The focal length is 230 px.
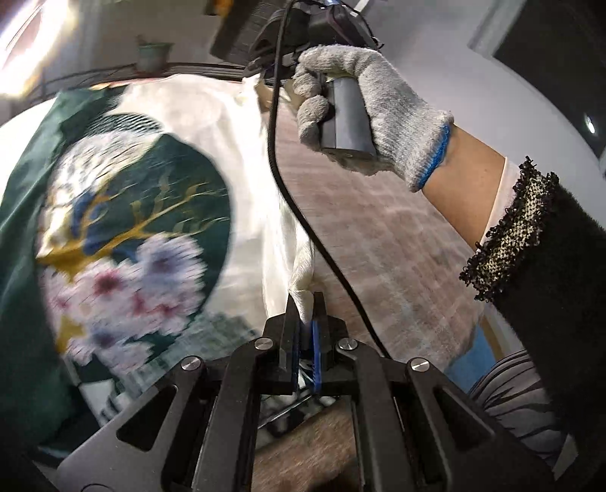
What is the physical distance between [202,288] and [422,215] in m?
0.334

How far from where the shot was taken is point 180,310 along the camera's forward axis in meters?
0.126

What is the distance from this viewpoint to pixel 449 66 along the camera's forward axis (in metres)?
0.726

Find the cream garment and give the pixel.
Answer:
[261, 158]

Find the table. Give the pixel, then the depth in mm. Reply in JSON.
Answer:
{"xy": [379, 234], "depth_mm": 254}

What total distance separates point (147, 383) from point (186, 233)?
4.34 inches

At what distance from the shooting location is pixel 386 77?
0.124 meters

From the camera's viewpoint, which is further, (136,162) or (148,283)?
(136,162)

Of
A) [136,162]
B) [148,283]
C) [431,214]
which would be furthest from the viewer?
[431,214]

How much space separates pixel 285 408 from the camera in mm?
115

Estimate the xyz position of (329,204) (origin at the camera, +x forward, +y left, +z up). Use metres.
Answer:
(0.250, -0.028, 0.037)

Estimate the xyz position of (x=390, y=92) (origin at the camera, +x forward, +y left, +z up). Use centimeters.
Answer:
(12.4, -5.8, 9.8)

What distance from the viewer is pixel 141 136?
200 millimetres

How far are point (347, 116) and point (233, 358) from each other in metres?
0.148

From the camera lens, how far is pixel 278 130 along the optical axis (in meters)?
0.319

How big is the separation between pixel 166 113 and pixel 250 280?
0.880 ft

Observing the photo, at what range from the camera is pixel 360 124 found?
0.133 meters

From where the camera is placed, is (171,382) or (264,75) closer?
(171,382)

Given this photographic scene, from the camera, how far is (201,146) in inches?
8.87
